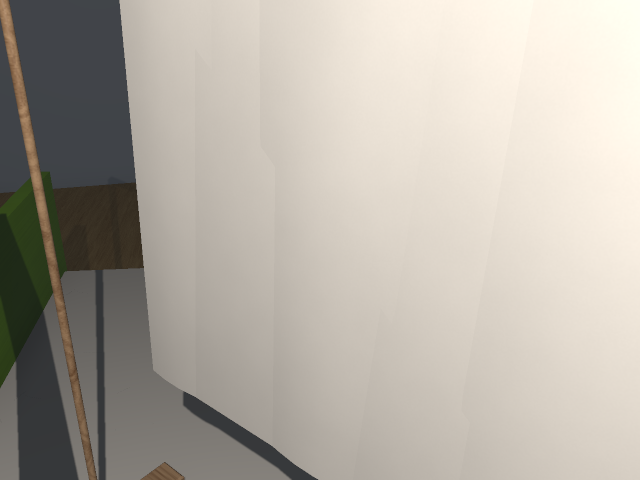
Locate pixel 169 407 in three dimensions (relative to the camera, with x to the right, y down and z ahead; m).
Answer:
(-0.173, 0.193, 0.650)

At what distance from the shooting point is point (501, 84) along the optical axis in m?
0.156

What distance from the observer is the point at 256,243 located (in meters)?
0.239

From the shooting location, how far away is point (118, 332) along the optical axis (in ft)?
2.570

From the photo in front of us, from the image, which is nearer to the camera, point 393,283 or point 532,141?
point 532,141

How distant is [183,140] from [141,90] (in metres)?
0.033

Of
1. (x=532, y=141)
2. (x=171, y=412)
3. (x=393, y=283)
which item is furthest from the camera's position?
(x=171, y=412)

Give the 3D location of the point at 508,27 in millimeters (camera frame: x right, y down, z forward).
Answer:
(50, -57, 151)

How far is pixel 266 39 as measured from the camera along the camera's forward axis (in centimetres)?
20.3

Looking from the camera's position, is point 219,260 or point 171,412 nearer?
point 219,260

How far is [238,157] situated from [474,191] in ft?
0.334

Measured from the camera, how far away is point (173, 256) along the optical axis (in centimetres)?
27.9

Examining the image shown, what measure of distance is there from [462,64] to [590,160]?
44 millimetres

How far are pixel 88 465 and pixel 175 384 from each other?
0.706 ft

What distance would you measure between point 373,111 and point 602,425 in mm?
118

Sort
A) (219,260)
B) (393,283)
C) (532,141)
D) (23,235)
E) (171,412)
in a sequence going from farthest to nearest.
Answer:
(23,235), (171,412), (219,260), (393,283), (532,141)

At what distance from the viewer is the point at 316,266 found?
8.65 inches

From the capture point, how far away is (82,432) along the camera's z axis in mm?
450

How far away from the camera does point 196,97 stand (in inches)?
9.28

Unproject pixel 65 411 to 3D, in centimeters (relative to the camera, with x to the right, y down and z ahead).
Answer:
(-28.8, 19.4, 63.9)

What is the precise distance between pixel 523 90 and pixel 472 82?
0.015 m

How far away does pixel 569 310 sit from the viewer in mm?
162
